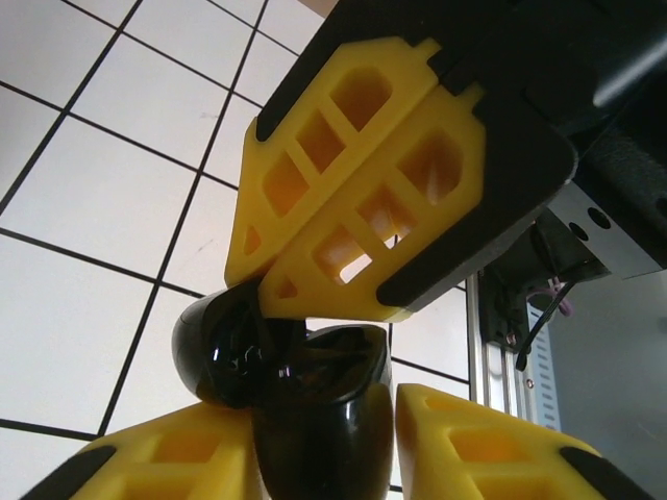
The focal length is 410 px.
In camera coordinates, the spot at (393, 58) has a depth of 0.072 meters.
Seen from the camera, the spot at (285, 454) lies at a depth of 0.065 meters.
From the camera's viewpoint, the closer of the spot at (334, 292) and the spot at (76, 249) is the spot at (334, 292).
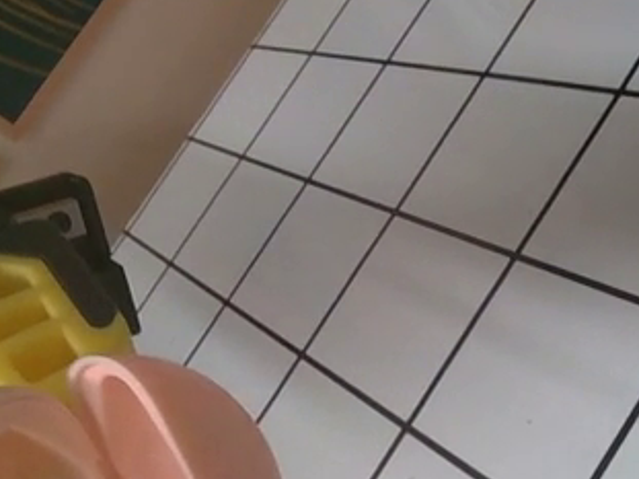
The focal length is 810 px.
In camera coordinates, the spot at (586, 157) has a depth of 0.403 meters.
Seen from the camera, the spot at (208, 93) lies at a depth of 0.756 meters.
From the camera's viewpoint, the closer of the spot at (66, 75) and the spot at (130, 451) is the spot at (130, 451).
